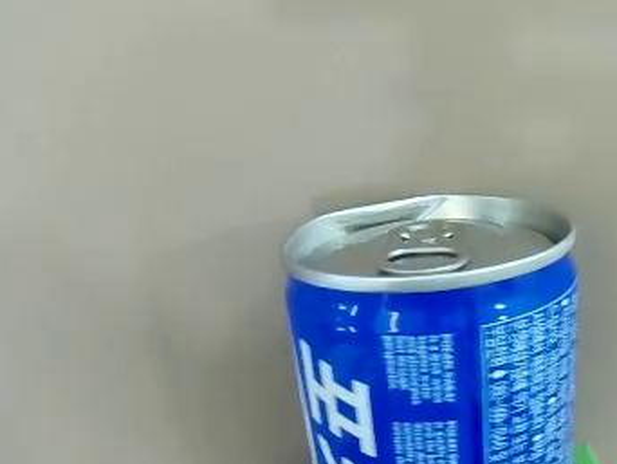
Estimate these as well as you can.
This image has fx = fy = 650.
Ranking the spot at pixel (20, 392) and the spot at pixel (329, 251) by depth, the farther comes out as the spot at pixel (20, 392).
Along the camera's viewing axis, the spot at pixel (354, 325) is 98 mm out.
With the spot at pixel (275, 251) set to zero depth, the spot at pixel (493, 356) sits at -46 mm.
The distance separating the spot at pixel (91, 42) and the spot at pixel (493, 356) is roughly 103 mm.
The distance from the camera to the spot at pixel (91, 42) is 132 mm.
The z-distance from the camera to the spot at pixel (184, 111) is 135 mm.
